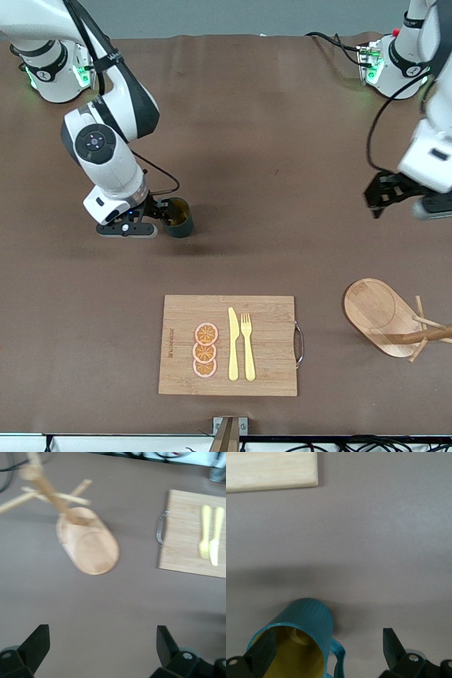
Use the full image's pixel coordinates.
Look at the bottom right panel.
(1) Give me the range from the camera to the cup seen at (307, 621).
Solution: about 19.0 centimeters
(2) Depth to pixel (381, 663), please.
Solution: about 26.6 centimeters
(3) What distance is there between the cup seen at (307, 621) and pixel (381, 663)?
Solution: about 14.9 centimeters
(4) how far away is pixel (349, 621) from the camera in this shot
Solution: about 26.4 centimeters
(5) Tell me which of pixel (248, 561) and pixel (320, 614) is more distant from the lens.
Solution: pixel (248, 561)
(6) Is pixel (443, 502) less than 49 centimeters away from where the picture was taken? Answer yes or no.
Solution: yes
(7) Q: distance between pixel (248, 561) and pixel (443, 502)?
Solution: about 28.4 centimeters
